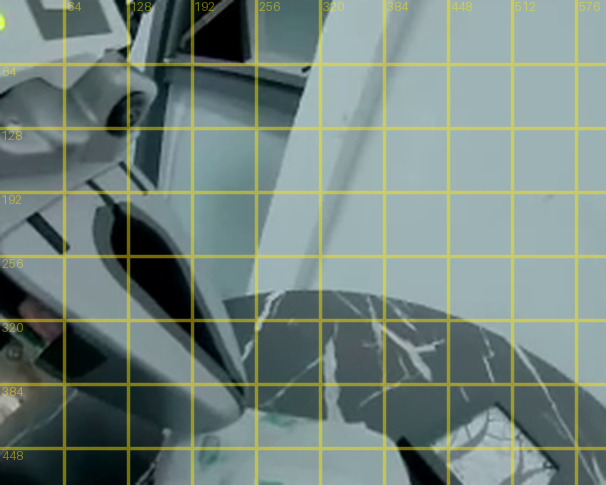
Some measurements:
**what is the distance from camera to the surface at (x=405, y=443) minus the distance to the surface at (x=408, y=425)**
-3.4cm

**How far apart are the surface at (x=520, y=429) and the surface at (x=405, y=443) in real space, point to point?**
14.6cm

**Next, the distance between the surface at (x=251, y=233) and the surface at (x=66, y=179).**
115.8cm

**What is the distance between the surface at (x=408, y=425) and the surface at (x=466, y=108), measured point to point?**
46.5cm

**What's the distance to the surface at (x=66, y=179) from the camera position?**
10.2cm

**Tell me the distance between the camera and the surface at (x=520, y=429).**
26.6cm

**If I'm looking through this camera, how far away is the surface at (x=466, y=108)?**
52.2cm

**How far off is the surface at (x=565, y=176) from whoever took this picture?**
44.8cm

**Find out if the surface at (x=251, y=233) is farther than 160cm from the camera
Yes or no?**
No

